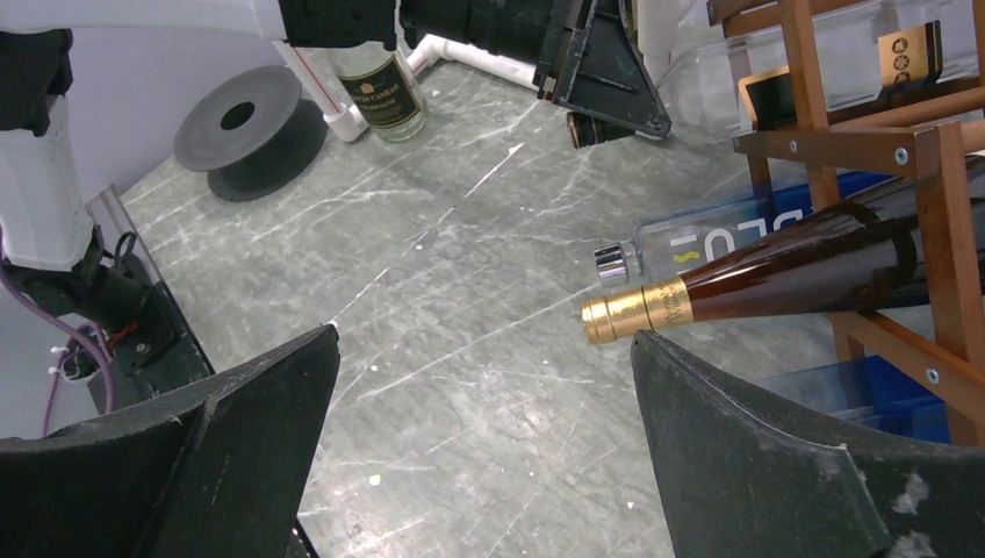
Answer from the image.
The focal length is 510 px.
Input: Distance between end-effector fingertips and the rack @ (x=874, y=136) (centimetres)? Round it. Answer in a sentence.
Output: The separation between the fingertips and the rack measures 21 centimeters.
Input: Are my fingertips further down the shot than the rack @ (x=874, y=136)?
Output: Yes.
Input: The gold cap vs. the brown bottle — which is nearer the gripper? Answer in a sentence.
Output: Given the gold cap and the brown bottle, the closer one to the gripper is the gold cap.
